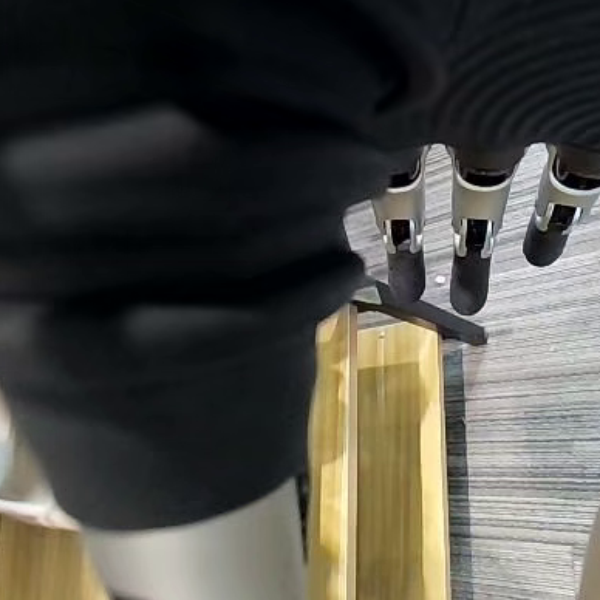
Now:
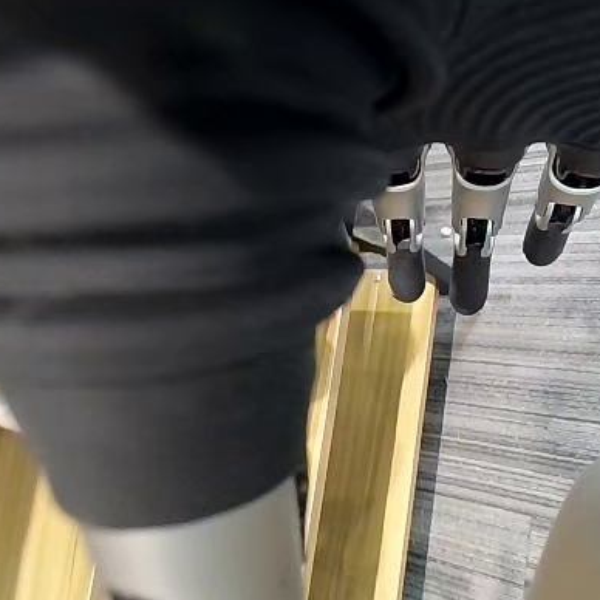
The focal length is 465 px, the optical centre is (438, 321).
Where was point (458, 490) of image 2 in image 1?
[493, 531]
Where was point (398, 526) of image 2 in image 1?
[438, 577]
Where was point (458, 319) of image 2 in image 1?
[465, 358]
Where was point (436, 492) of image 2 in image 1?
[472, 536]
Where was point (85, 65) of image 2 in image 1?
on the gripper
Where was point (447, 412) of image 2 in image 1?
[470, 452]
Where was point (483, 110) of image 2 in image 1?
on the gripper
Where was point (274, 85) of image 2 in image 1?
on the gripper
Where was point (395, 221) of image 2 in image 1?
on the gripper
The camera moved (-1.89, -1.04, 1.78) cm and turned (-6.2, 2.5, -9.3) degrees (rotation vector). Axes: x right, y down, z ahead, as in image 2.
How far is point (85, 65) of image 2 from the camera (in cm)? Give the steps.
Match in image 1: it moves with the camera, so can't triangulate
Estimated depth ≈ 3.4 cm
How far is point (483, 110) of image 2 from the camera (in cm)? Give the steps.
Match in image 1: it moves with the camera, so can't triangulate
Estimated depth ≈ 7.4 cm
